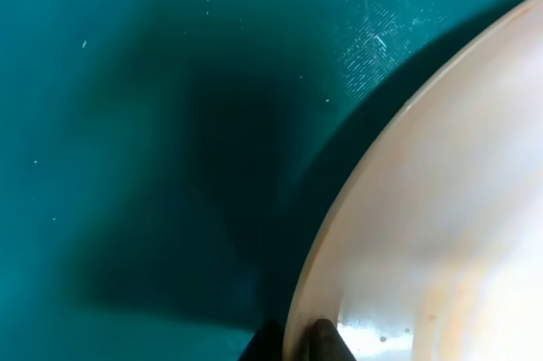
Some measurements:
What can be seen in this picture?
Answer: A pale round-edged dish-like object, a teal surface and dark gripper tips.
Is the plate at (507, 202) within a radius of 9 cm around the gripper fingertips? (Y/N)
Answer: Y.
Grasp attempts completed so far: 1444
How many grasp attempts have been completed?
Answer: 1444 grasp attempts
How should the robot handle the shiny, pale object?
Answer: Grip it gently but firmly by the rim and keep it level, since its smooth surface could slip.
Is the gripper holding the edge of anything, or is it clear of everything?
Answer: The dark gripper tips are at the rim of the pale, rounded object, one on either side of its edge.
